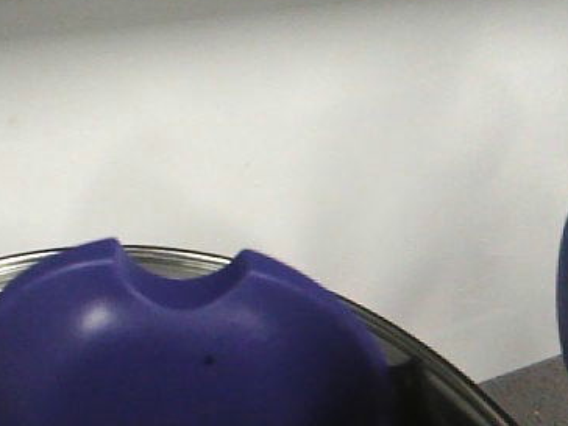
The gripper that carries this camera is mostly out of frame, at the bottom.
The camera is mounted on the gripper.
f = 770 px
From this vantage point, how far off is the lid knob? Answer in a sentence.

The distance from the camera to the lid knob is 11.2 cm.

